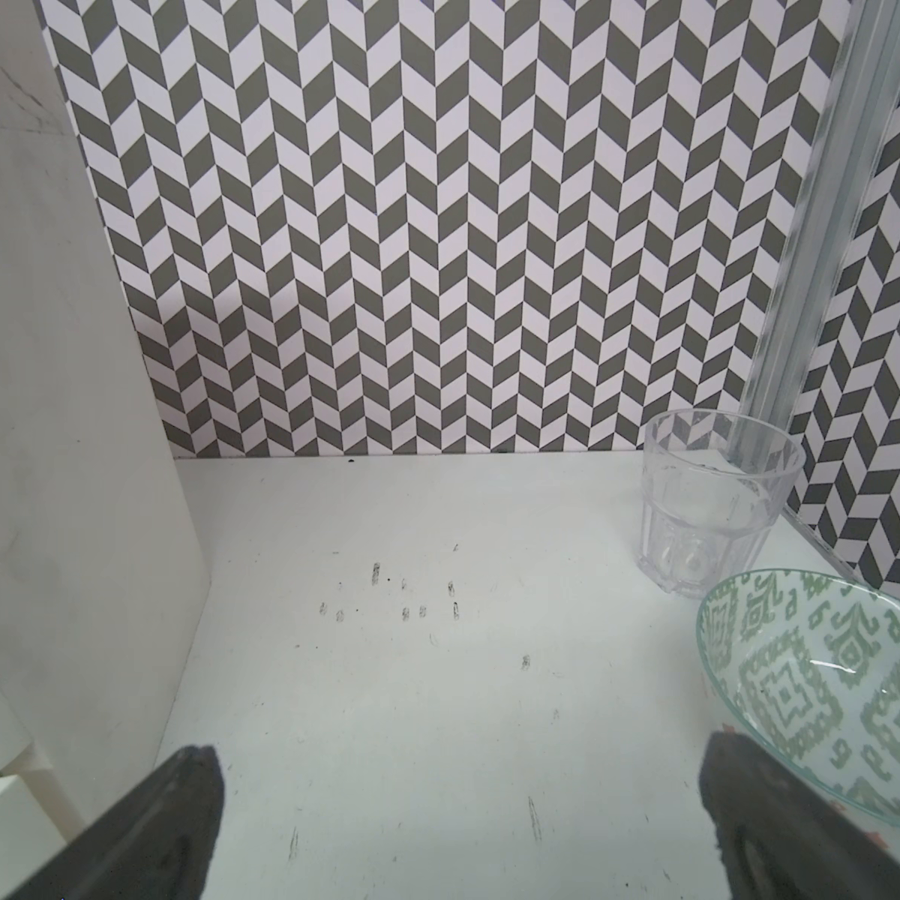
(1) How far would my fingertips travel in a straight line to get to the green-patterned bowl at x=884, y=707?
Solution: approx 9.6 in
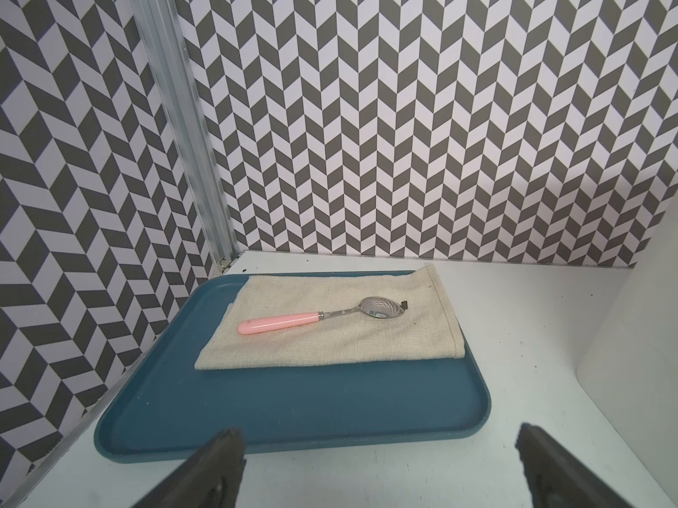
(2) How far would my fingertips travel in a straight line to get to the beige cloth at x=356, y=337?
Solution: approx 7.9 in
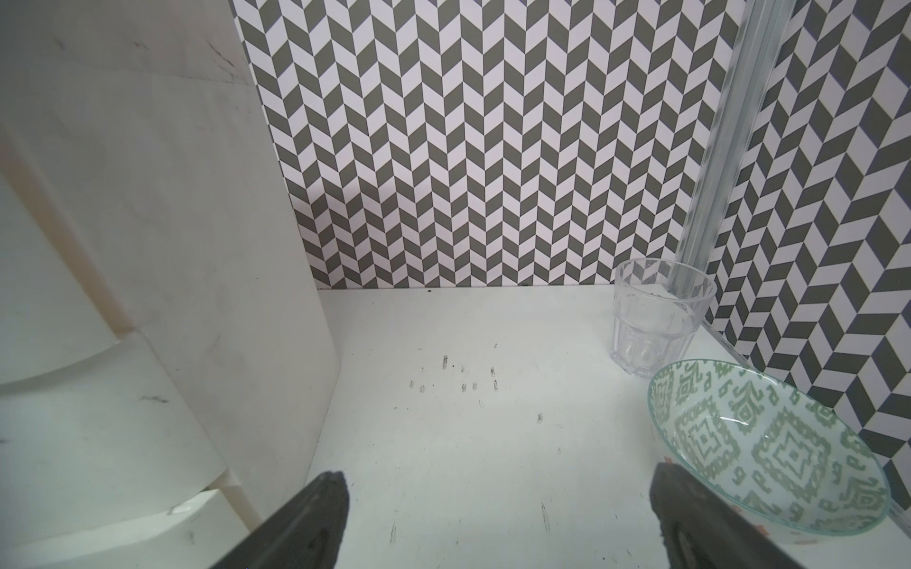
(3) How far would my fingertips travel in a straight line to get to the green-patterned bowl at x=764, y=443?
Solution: approx 9.6 in
